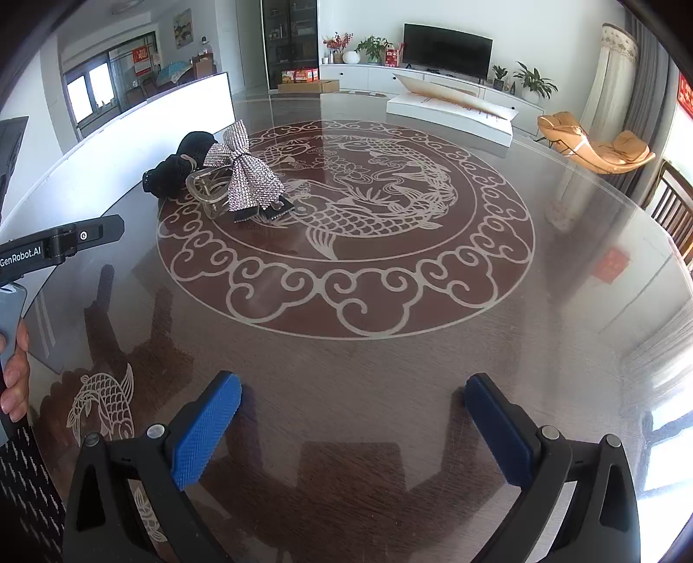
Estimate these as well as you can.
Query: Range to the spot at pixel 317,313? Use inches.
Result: Roughly 5.4 inches.
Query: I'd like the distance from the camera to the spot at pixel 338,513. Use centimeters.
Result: That's 8.2 centimeters.
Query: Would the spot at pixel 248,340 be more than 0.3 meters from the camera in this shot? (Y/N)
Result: N
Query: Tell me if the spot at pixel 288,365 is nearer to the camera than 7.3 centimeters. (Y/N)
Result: N
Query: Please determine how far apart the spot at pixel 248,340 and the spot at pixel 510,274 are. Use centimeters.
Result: About 16.5 centimeters, straight-line.
